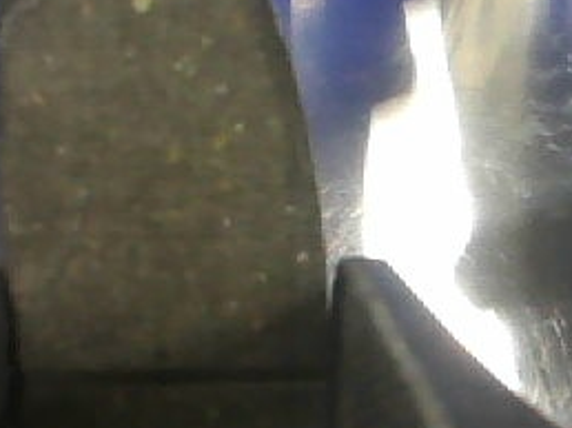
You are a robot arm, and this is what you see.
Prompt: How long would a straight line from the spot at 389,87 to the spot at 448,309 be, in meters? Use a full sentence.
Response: Going straight from the spot at 389,87 to the spot at 448,309 covers 0.128 meters.

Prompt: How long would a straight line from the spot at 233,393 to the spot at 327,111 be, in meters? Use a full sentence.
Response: Going straight from the spot at 233,393 to the spot at 327,111 covers 0.376 meters.

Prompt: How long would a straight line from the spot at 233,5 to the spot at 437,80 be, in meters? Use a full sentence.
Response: Going straight from the spot at 233,5 to the spot at 437,80 covers 0.422 meters.

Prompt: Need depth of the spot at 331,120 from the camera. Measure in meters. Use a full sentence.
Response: The spot at 331,120 has a depth from the camera of 0.481 meters.

